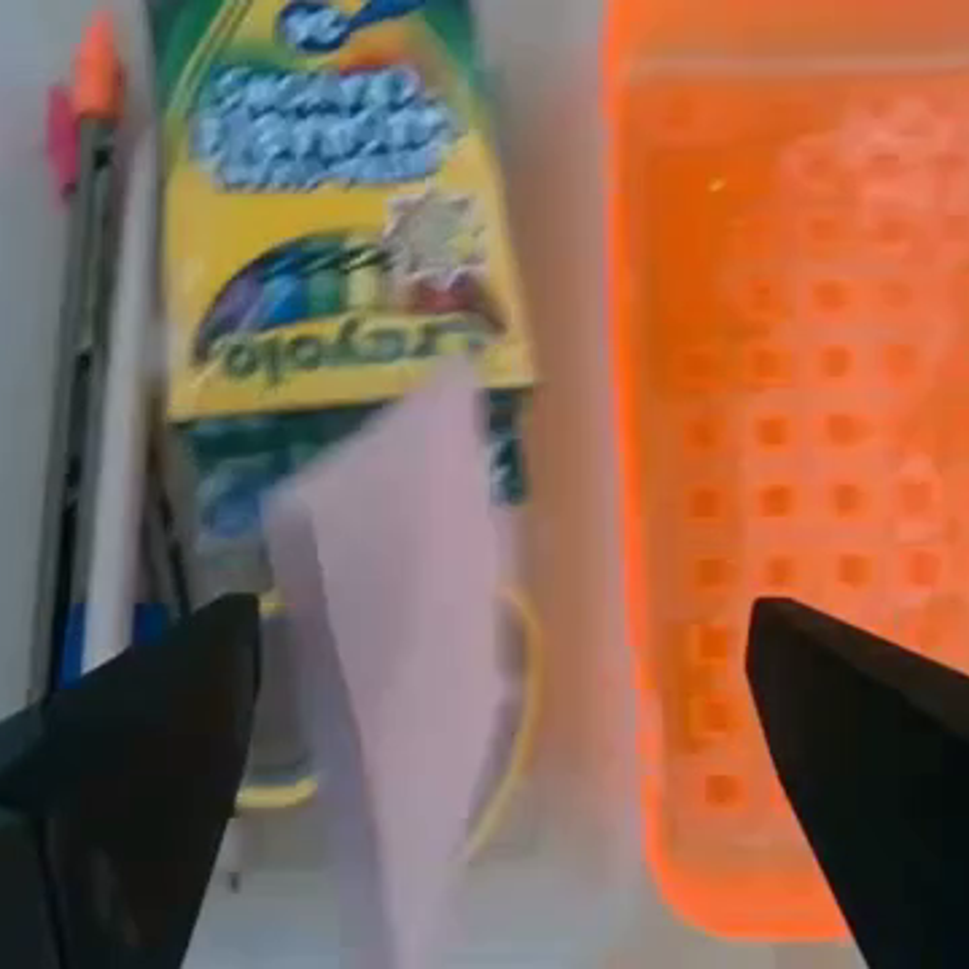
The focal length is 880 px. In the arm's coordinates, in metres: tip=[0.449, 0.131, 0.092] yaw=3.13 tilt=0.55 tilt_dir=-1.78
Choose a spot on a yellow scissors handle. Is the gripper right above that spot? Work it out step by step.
Yellow scissors handle: pixel (531, 706)
Where the gripper would land: (413, 643)
Offset right in the image ≈ 0.027 m
Offset up in the image ≈ -0.014 m
Image right, in the arm's axes = (cos(yaw), sin(yaw)) = (cos(3.13), sin(3.13)) = (-1.000, 0.012)
Image up, in the arm's axes = (-sin(yaw), cos(yaw)) = (-0.012, -1.000)
Move = offset right · image right + offset up · image up = 0.027 · (-1.000, 0.012) + (-0.014) · (-0.012, -1.000) = (-0.027, 0.014) m
New position = tip + move = (0.449, 0.131) + (-0.027, 0.014) = (0.422, 0.145) m
Distance to move = √((-0.027)² + 0.014²) = 0.030 m
Lined up (within 0.02 m)? 0.030 ≥ 0.02, so no
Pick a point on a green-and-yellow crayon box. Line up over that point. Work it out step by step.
Green-and-yellow crayon box: pixel (332, 219)
Where the gripper would land: (413, 643)
Offset right in the image ≈ -0.022 m
Offset up in the image ≈ 0.081 m
Image right, in the arm's axes = (cos(yaw), sin(yaw)) = (cos(3.13), sin(3.13)) = (-1.000, 0.012)
Image up, in the arm's axes = (-sin(yaw), cos(yaw)) = (-0.012, -1.000)
Move = offset right · image right + offset up · image up = -0.022 · (-1.000, 0.012) + 0.081 · (-0.012, -1.000) = (0.021, -0.081) m
New position = tip + move = (0.449, 0.131) + (0.021, -0.081) = (0.470, 0.050) m
Distance to move = √(0.021² + (-0.081)²) = 0.084 m
Lined up before moving (within 0.02 m)? 0.084 ≥ 0.02, so no
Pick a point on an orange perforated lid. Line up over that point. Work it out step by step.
Orange perforated lid: pixel (886, 405)
Where the gripper would land: (413, 643)
Offset right in the image ≈ 0.121 m
Offset up in the image ≈ 0.060 m
Image right, in the arm's axes = (cos(yaw), sin(yaw)) = (cos(3.13), sin(3.13)) = (-1.000, 0.012)
Image up, in the arm's axes = (-sin(yaw), cos(yaw)) = (-0.012, -1.000)
Move = offset right · image right + offset up · image up = 0.121 · (-1.000, 0.012) + 0.060 · (-0.012, -1.000) = (-0.122, -0.059) m
New position = tip + move = (0.449, 0.131) + (-0.122, -0.059) = (0.327, 0.072) m
Distance to move = √((-0.122)² + (-0.059)²) = 0.136 m
Lined up before moving (within 0.02 m)? 0.136 ≥ 0.02, so no
